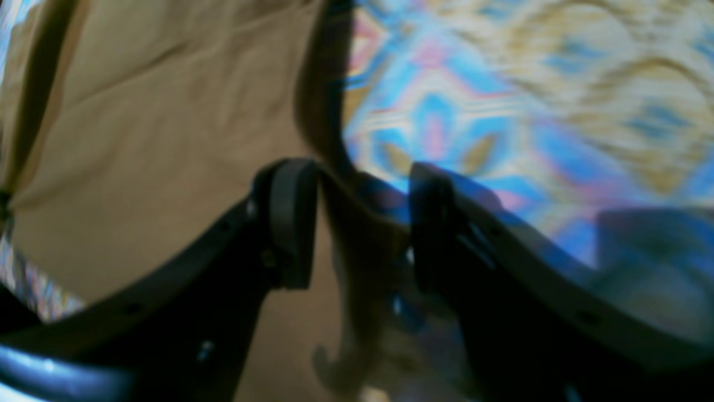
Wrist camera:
From the camera's point of view, is point (x=493, y=70) more than 26 cm away?
=> no
From the camera's point of view, is point (x=574, y=226) more than 24 cm away?
=> no
From the camera's point of view, is point (x=703, y=28) more than 5.5 cm away?
=> yes
From the camera's point of view, is point (x=286, y=132) more than 31 cm away?
=> no
From the camera's point of view, is point (x=566, y=244) more than 4.2 cm away?
=> yes
From the camera's point of view, is point (x=660, y=67) more than 20 cm away?
=> no
From where this photo was taken, how far away is point (x=314, y=43)? Round it. Tell me briefly.
=> Looks like 13 cm.
How far is point (x=574, y=226) to point (x=660, y=67)? Round it. Answer in a sentence.
=> That's roughly 5 cm.
